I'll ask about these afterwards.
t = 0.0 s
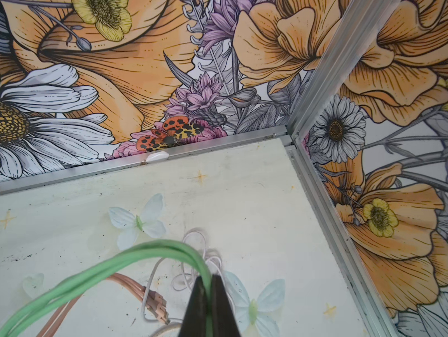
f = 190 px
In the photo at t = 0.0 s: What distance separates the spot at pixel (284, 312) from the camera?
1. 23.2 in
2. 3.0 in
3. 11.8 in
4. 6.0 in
3. 11.8 in
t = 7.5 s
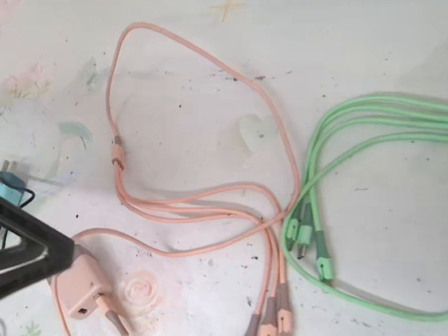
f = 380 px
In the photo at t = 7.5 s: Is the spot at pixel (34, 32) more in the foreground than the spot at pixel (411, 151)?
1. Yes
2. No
2. No
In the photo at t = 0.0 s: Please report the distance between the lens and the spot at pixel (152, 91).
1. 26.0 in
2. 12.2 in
2. 12.2 in
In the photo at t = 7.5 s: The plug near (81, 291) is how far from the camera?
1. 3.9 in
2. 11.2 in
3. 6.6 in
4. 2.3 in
2. 11.2 in
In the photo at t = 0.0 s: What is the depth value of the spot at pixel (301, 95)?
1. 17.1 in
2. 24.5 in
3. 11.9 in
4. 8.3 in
1. 17.1 in
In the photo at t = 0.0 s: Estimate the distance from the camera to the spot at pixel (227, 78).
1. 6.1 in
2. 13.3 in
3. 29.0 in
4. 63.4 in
2. 13.3 in
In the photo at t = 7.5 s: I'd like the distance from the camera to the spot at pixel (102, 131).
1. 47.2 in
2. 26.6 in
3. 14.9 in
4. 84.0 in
3. 14.9 in
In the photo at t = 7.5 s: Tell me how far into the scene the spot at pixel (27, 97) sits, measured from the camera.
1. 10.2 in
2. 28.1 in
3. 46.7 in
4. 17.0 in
4. 17.0 in
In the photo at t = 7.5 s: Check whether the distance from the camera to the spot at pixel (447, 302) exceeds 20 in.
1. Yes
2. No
2. No
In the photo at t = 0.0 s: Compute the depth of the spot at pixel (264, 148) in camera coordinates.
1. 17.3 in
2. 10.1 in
1. 17.3 in
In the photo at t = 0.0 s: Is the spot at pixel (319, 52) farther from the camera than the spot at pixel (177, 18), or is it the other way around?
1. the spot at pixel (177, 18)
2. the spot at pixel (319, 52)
2. the spot at pixel (319, 52)
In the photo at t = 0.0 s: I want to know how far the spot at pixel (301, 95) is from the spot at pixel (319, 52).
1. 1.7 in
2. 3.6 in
2. 3.6 in
